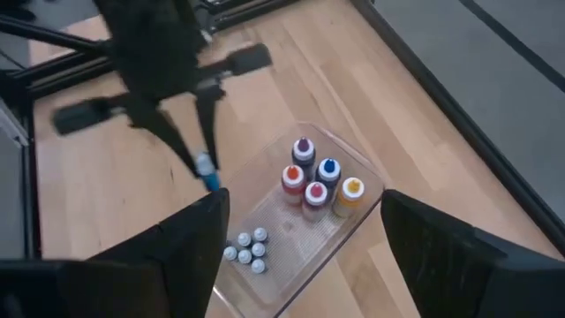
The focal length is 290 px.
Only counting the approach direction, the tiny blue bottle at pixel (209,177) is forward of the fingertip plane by 6in.
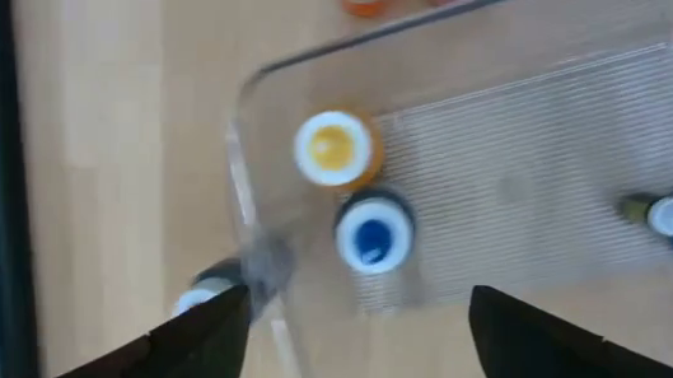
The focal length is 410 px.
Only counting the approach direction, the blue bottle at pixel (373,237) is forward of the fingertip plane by 2in.
